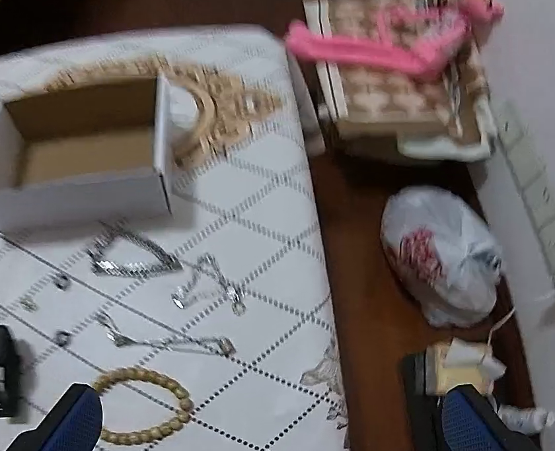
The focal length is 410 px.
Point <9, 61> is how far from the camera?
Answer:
about 45.9 cm
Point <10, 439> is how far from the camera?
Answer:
about 25.3 cm
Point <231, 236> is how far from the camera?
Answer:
about 36.3 cm
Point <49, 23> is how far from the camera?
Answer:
about 118.4 cm
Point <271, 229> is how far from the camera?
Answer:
about 37.1 cm
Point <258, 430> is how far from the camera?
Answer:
about 28.7 cm
